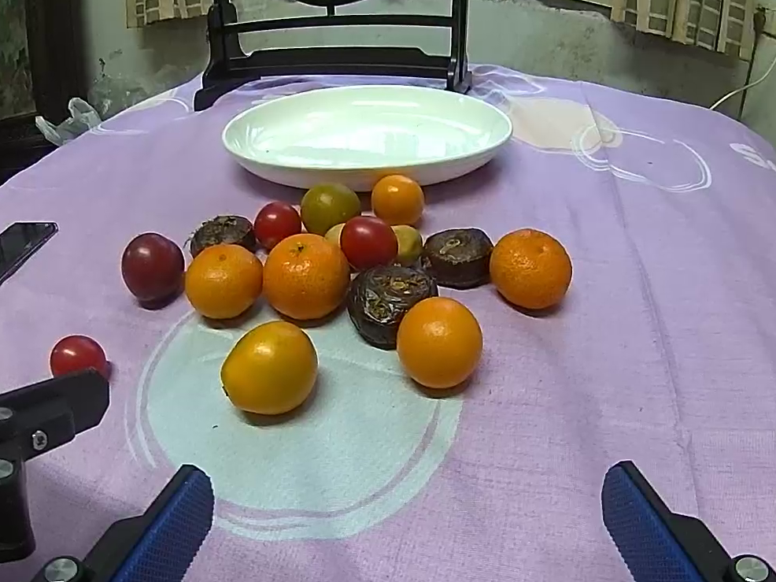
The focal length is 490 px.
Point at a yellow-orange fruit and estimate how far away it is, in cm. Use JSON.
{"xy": [270, 367], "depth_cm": 18.2}
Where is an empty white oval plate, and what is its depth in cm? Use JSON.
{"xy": [462, 113], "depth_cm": 45.3}
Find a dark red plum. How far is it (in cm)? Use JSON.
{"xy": [153, 266], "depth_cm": 24.0}
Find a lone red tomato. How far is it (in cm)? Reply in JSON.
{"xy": [79, 356], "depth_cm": 19.4}
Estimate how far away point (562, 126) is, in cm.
46.8
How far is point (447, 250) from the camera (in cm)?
26.4
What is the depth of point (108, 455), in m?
0.177
